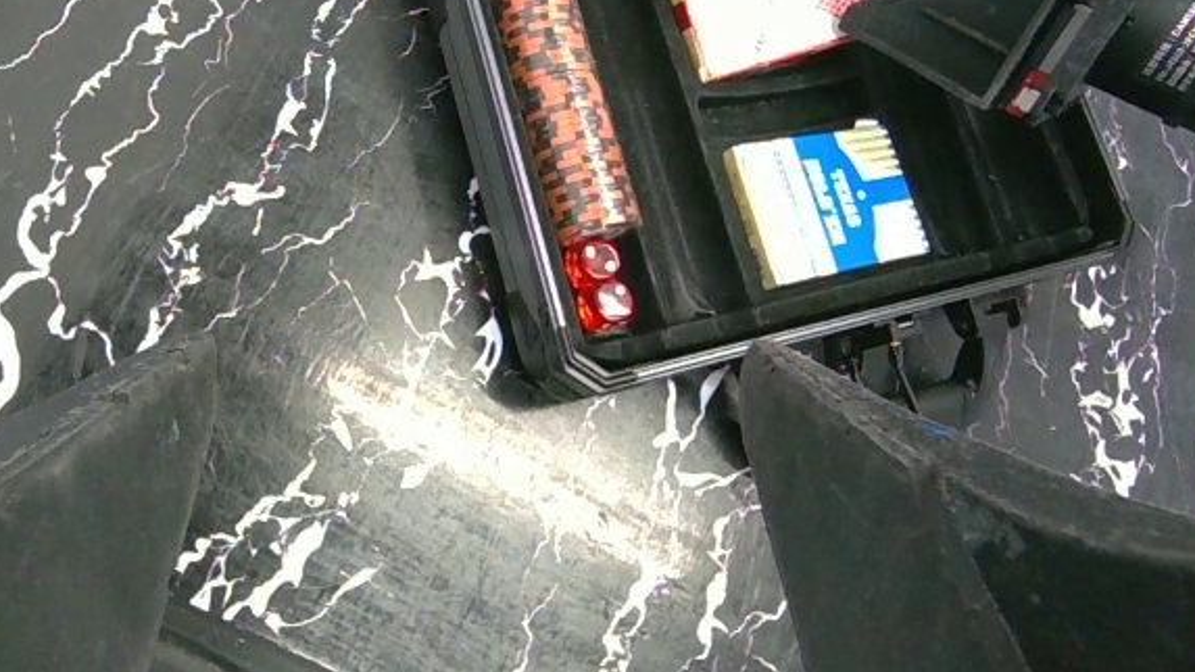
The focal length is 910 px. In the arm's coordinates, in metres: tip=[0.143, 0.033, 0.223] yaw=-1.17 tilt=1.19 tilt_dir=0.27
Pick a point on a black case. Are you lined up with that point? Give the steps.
Black case: pixel (1010, 182)
Spot straight below the gripper: (306, 451)
Error right in the picture ≈ 0.350 m
Error up in the picture ≈ 0.143 m
Picture right, in the arm's axes = (cos(yaw), sin(yaw)) = (cos(-1.17), sin(-1.17)) = (0.390, -0.921)
Picture up, in the arm's axes = (-sin(yaw), cos(yaw)) = (0.921, 0.390)
Move = error right × picture right + error up × picture up = 0.350 × (0.390, -0.921) + 0.143 × (0.921, 0.390) = (0.268, -0.267) m
Goal = tip + move = (0.143, 0.033) + (0.268, -0.267) = (0.411, -0.234) m
Distance to move = √(0.268² + (-0.267)²) = 0.378 m
Lined up (within 0.02 m)? 0.378 ≥ 0.02, so no
